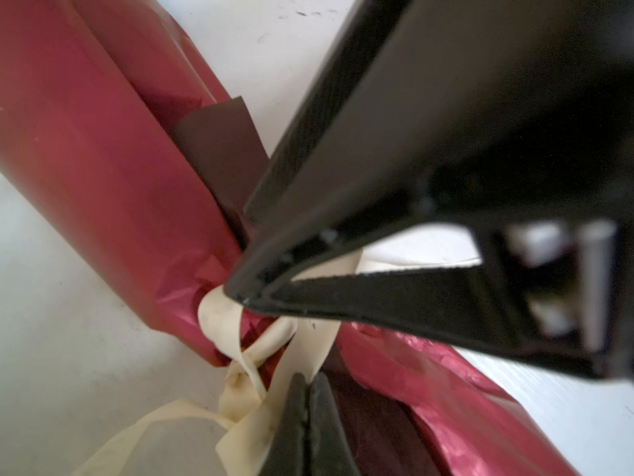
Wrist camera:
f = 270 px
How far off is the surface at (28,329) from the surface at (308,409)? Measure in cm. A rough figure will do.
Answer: About 16 cm.
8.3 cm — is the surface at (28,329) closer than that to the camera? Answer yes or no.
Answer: No
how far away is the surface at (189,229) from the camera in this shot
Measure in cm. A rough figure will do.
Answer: Estimated at 10 cm.
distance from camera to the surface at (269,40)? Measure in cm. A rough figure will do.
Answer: About 23 cm.
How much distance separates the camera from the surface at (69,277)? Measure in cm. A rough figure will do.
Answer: It's 15 cm away.
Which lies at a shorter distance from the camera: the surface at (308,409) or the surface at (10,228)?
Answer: Closer: the surface at (308,409)
